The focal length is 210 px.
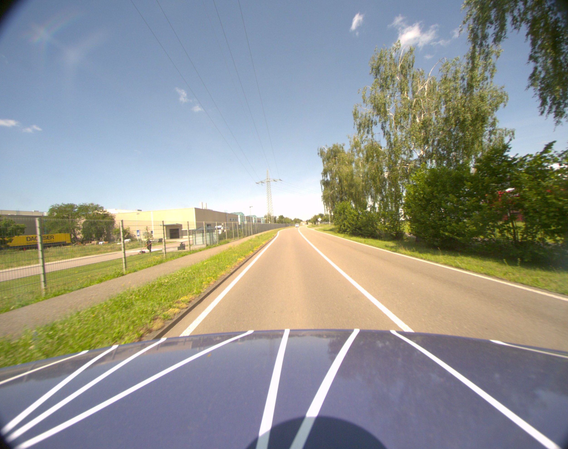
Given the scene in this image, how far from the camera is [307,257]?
10.1 m

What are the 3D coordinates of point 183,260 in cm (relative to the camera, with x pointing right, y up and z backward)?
(-522, -187, -1081)

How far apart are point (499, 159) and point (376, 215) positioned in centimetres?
1190

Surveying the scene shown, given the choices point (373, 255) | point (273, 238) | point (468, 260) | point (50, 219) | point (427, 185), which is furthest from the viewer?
point (50, 219)

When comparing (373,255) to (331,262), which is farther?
(373,255)

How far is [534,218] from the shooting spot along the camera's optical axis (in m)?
5.66

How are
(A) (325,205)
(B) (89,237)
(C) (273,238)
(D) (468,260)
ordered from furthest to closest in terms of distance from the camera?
1. (A) (325,205)
2. (C) (273,238)
3. (D) (468,260)
4. (B) (89,237)

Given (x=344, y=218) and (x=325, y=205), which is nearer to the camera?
(x=344, y=218)

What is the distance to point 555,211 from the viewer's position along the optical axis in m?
4.83

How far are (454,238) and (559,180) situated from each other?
3.82 meters

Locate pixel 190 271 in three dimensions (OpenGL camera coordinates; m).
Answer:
(-3.23, -1.65, -7.19)

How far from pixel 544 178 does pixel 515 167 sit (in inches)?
54.9

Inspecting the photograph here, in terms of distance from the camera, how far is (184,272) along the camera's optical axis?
699 cm

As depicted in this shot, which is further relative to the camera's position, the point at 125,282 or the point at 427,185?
the point at 427,185

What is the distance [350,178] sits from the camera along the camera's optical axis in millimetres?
25019

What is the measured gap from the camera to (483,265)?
6.72 metres

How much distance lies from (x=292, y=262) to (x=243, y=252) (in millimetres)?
3337

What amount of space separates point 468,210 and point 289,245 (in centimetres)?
1104

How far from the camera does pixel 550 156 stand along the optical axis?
5471mm

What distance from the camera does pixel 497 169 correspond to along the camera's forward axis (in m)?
6.64

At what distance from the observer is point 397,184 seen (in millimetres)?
13685

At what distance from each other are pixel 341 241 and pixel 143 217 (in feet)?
254

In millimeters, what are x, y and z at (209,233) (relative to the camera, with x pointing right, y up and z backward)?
(-5772, -705, -16121)
